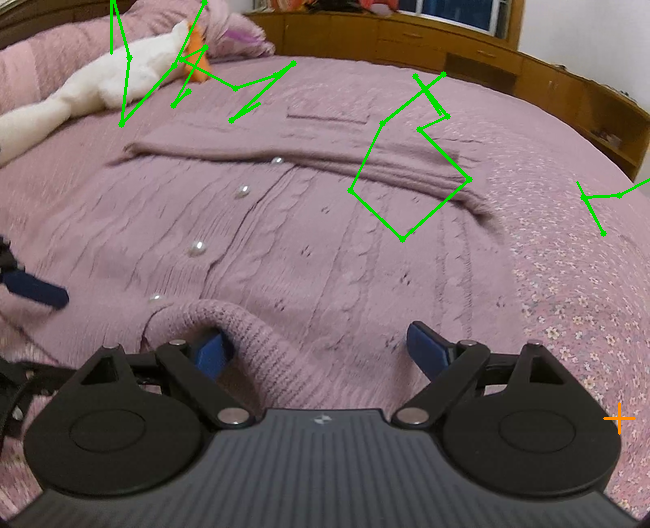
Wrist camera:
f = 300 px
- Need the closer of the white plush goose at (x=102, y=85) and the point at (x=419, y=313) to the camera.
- the point at (x=419, y=313)
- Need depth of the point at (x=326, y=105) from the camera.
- 53.0cm
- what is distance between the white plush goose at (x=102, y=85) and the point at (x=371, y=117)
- 69.4cm
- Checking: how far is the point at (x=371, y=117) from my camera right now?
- 45.2cm
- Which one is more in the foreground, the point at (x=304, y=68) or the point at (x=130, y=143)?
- the point at (x=130, y=143)
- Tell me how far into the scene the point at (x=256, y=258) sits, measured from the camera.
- 20.9cm
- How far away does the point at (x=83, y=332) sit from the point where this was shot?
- 14.3cm
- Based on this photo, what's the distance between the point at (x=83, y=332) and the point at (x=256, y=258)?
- 13.3cm
